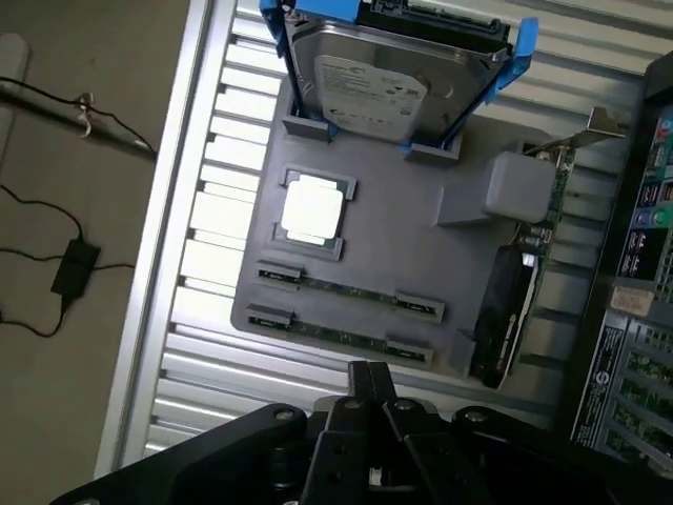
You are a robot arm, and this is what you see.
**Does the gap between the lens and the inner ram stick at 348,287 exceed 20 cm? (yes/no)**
yes

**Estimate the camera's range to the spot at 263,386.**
roughly 34.2 cm

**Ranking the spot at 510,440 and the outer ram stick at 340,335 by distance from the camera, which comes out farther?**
the outer ram stick at 340,335

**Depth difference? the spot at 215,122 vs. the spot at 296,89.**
roughly 7.1 cm

